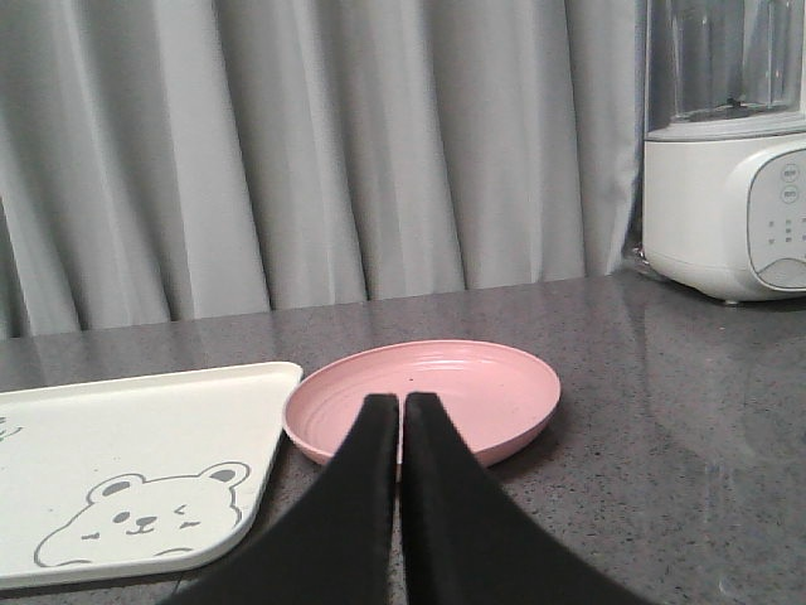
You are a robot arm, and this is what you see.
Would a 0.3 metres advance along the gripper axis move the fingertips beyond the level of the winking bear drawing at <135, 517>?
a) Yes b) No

a)

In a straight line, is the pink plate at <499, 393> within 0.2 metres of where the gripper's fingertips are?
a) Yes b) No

b)

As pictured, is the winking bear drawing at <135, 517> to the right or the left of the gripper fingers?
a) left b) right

a)

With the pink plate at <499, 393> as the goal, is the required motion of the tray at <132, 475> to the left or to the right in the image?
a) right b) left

a)

